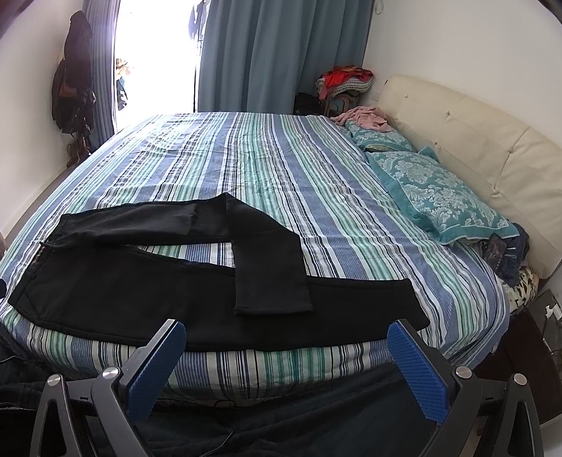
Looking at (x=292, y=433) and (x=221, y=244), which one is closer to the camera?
(x=292, y=433)

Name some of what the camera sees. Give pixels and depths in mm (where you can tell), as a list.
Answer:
- whole cream headboard [487,156]
- teal pillow [440,195]: 679 mm
- dark nightstand [541,346]

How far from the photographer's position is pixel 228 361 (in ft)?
1.00

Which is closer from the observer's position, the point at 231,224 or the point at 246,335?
the point at 246,335

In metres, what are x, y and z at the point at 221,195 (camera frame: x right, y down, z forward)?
(-0.159, -0.088, 0.618)

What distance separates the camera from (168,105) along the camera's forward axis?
94.11 inches

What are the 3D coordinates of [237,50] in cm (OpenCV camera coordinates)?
(-43.1, -177.3, 183.2)

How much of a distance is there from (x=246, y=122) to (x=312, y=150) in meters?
0.56

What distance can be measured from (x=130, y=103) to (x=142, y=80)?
33.2 cm

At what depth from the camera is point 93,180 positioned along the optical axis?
675 millimetres

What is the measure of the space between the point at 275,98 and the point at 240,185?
1.85m

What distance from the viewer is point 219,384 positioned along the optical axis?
0.952 ft

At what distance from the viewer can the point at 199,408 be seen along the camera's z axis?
31.1cm

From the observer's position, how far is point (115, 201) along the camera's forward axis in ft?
1.93

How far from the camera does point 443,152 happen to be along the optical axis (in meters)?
0.98

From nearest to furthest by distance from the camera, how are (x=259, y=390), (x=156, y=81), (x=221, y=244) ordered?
(x=259, y=390)
(x=221, y=244)
(x=156, y=81)

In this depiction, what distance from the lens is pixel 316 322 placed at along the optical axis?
376 millimetres

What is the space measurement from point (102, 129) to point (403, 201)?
108.00 inches
